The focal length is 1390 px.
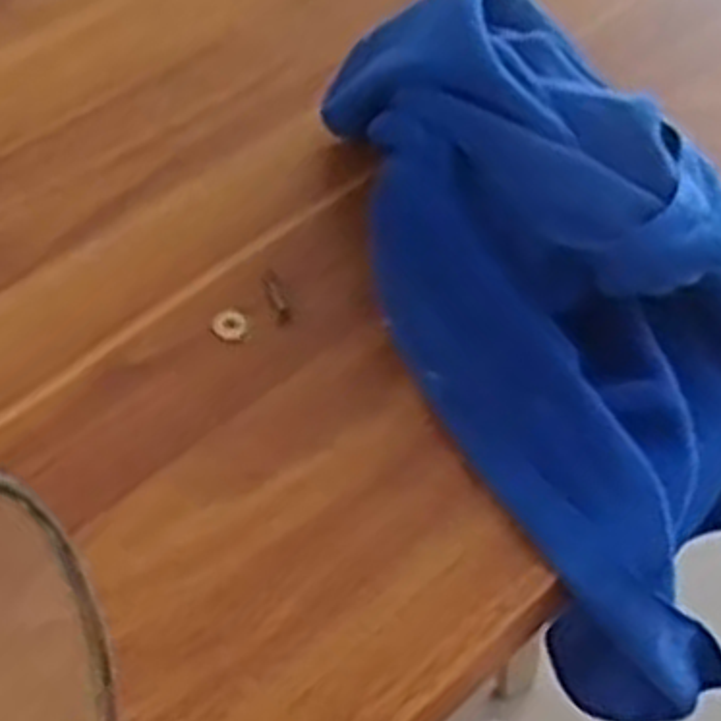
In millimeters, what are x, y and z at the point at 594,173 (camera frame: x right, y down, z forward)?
(79, -63, 468)

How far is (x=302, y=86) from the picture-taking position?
2.010ft

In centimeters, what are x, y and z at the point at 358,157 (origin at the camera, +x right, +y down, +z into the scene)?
(-0.1, -8.5, 58.1)

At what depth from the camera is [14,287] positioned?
0.523 metres

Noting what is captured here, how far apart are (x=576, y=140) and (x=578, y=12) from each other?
0.253 m

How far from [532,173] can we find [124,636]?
20.4cm

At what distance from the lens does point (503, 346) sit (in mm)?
475

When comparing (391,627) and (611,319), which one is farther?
(611,319)

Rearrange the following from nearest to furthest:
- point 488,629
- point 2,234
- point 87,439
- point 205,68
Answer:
1. point 488,629
2. point 87,439
3. point 2,234
4. point 205,68

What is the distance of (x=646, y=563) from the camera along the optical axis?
1.543ft

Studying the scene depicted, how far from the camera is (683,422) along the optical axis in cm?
48.6

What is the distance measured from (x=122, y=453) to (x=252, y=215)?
125 millimetres

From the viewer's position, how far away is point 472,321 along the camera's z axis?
481 millimetres

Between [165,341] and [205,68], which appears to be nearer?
[165,341]

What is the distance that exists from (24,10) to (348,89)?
0.177 metres

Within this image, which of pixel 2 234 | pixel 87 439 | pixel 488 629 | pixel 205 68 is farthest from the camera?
pixel 205 68

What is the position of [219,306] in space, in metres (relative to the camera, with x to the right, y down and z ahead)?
(-0.053, -0.020, 0.527)

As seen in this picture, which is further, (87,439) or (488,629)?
(87,439)

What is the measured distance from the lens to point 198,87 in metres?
0.616

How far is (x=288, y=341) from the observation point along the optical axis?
522 mm

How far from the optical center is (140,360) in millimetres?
508

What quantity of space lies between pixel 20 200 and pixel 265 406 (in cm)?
14.3

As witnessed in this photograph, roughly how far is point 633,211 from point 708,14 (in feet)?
0.877
